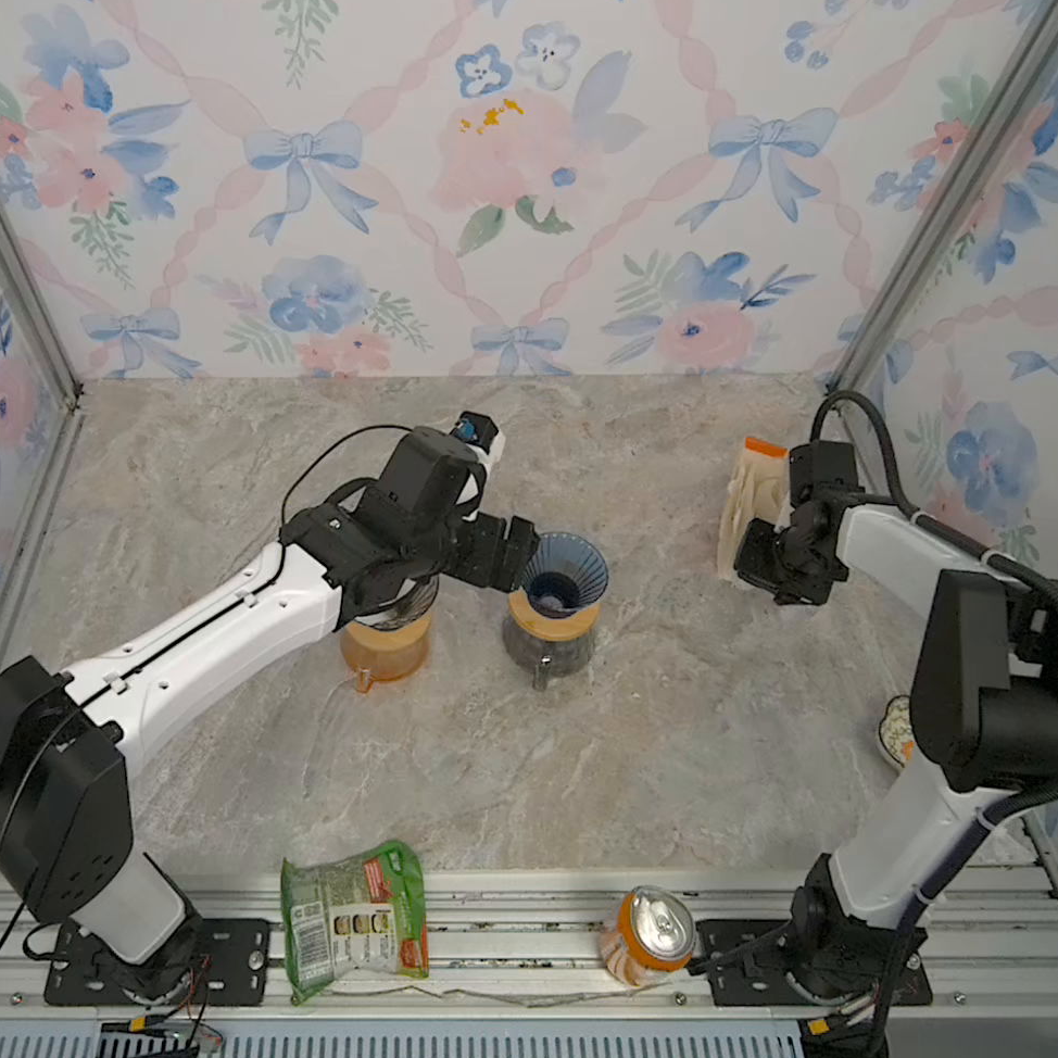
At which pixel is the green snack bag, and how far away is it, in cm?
(360, 914), 75.1 cm
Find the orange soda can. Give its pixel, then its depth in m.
(649, 918), 0.682 m
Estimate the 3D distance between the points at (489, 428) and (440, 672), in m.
0.36
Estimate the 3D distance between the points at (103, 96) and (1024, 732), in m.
1.03
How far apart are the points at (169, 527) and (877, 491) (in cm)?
99.8
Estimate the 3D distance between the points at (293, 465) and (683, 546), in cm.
53.3
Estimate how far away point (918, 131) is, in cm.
96.3
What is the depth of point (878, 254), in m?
1.10
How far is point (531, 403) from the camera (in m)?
1.22
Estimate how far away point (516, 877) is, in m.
0.81
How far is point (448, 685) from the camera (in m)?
0.93
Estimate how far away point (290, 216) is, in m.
1.05
